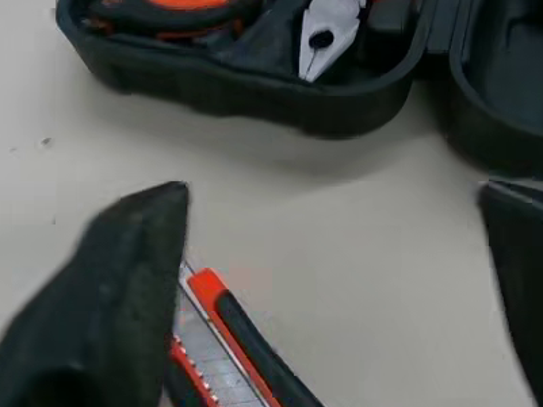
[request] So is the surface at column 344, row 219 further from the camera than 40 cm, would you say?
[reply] No
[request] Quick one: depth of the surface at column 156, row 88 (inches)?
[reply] It's about 9.1 in away.
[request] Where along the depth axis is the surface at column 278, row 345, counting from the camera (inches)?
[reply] Roughly 6.3 in from the viewpoint.
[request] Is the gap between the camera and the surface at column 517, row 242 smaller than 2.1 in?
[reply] No
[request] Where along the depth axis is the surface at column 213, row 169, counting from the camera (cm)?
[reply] About 20.7 cm.
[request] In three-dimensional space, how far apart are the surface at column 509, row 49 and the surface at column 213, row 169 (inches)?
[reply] Just about 5.1 in.
